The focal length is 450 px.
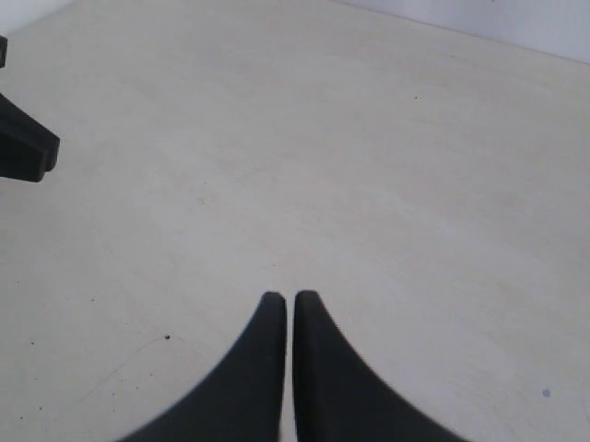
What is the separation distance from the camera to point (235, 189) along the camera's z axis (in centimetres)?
44.8

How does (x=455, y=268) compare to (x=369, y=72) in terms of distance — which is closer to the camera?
(x=455, y=268)

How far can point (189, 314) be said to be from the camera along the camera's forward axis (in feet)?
1.17

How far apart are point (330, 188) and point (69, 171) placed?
0.30 metres

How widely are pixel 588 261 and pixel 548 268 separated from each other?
2.8cm

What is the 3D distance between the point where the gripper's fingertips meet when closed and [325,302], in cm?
23.1

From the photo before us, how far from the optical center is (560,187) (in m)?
0.38

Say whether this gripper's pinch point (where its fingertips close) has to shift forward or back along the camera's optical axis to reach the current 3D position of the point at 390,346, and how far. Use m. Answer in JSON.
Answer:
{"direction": "forward", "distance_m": 0.193}

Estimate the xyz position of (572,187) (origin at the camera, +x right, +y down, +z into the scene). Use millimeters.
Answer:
(232, -12, 382)

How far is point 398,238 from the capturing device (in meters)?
0.38

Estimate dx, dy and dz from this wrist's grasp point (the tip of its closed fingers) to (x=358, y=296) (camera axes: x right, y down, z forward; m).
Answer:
(0.049, 0.040, 0.224)

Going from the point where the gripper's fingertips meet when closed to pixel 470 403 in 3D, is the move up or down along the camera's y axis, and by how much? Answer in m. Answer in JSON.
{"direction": "down", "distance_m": 0.092}

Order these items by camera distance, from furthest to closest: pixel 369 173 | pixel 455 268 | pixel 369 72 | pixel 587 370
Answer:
pixel 369 72, pixel 369 173, pixel 455 268, pixel 587 370

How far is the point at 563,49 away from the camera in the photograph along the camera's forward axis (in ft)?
1.64

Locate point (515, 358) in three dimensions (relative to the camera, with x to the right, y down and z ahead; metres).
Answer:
(0.142, 0.101, 0.294)

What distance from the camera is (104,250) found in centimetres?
41.9

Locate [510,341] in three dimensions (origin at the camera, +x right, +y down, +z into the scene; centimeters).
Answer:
(14.2, 9.2, 30.2)

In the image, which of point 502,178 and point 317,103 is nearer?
point 502,178

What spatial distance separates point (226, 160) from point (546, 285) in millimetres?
312

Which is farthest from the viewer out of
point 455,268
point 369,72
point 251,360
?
point 369,72

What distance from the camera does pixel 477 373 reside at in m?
0.29

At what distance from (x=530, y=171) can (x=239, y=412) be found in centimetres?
40.3

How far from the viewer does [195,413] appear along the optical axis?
0.07 metres

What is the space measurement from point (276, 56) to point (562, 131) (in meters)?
0.36

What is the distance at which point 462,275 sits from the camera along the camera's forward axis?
342mm

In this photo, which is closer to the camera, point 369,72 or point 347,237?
point 347,237

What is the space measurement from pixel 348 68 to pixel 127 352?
15.96 inches
